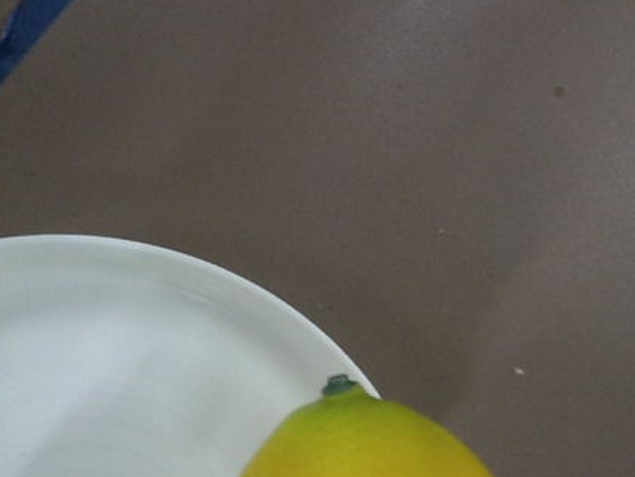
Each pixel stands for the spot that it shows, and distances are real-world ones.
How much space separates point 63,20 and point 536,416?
0.542 feet

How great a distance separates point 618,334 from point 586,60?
0.077 m

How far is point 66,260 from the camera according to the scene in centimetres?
17.2

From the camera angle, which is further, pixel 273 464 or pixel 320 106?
pixel 320 106

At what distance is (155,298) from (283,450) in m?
0.054

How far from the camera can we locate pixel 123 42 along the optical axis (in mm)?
185

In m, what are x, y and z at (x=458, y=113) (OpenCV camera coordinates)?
(0.038, -0.034, 0.194)

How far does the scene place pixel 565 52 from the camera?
19.6 cm

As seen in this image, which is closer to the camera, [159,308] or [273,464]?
[273,464]

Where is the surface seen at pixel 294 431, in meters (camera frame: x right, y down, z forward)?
(-0.005, 0.042, 0.152)

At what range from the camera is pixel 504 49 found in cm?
19.4

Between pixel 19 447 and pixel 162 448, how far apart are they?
0.036m

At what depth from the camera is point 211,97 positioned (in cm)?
18.7

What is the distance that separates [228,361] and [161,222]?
4.0 centimetres

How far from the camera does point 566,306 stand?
197mm

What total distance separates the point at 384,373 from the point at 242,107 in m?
0.081

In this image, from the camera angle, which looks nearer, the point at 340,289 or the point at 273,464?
the point at 273,464

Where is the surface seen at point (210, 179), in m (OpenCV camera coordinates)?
(-0.028, -0.016, 0.188)

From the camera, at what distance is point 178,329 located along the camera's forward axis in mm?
181

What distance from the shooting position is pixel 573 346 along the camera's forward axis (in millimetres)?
198

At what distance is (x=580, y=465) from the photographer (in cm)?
19.8
